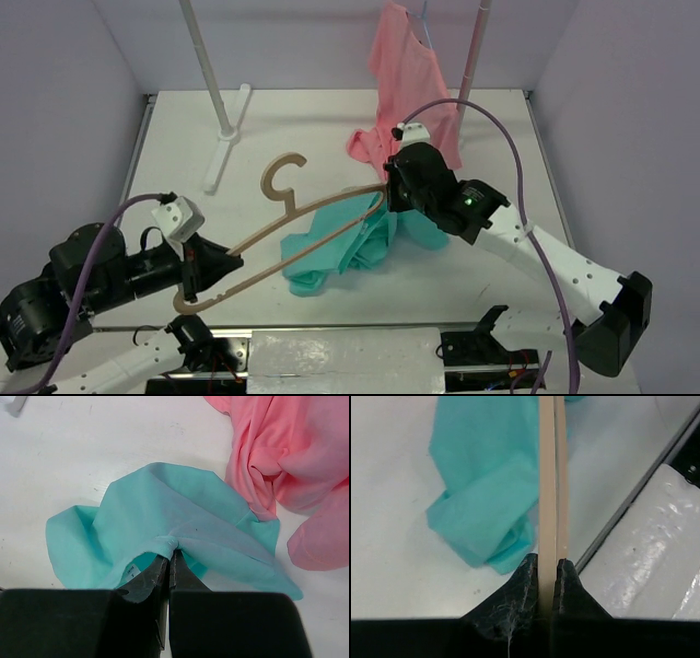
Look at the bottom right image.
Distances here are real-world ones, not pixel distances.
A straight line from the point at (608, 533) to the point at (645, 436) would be 20.4 centimeters long.
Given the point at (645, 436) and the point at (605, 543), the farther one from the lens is the point at (645, 436).
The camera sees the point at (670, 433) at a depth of 58.6 centimeters.
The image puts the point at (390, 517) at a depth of 49.1 centimeters.
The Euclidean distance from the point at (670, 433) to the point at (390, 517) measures 49.3 centimeters.
